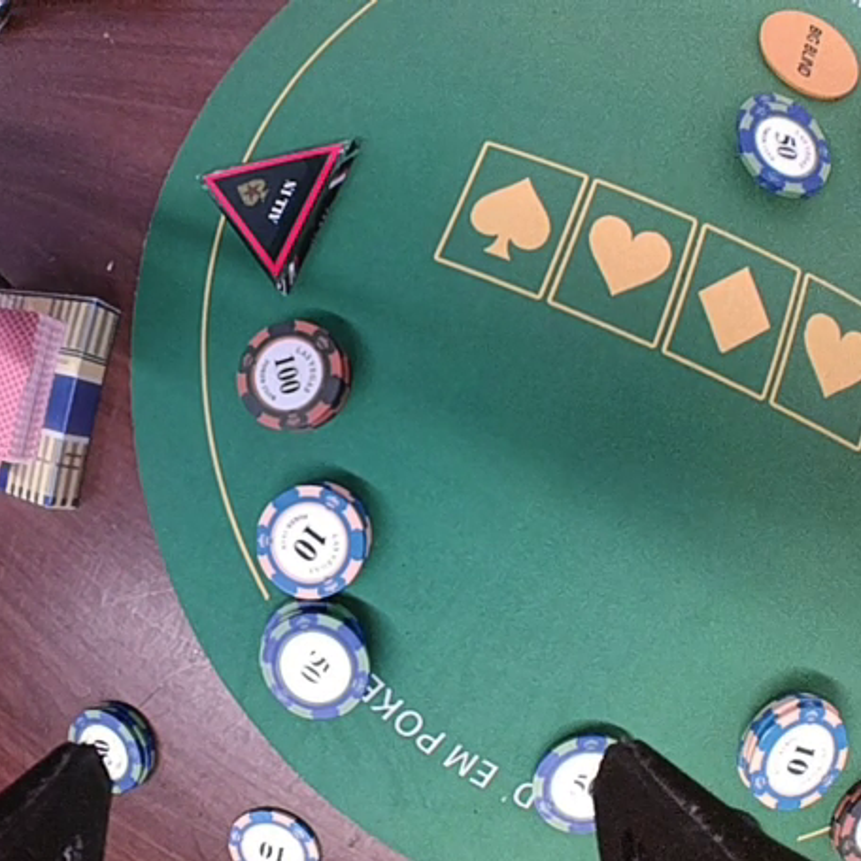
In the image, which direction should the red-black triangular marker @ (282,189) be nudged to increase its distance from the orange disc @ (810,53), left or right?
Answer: left
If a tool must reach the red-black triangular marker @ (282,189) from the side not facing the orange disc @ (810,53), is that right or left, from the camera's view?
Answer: left
